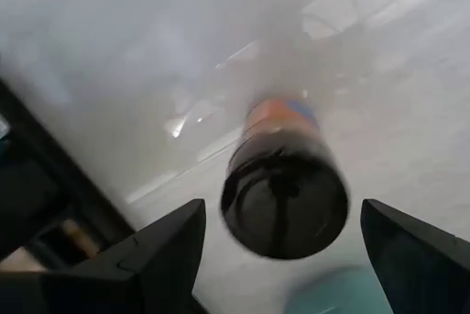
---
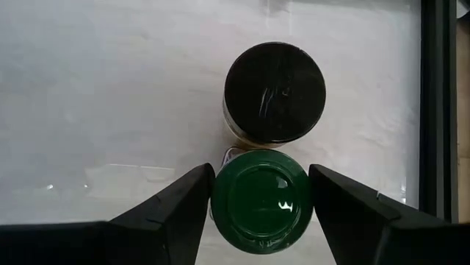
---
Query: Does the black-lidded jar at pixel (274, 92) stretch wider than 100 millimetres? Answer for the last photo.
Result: No
